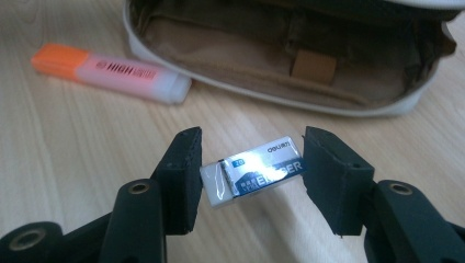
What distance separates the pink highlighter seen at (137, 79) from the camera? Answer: 6.4 in or so.
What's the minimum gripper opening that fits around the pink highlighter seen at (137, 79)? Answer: Around 0.9 in across.
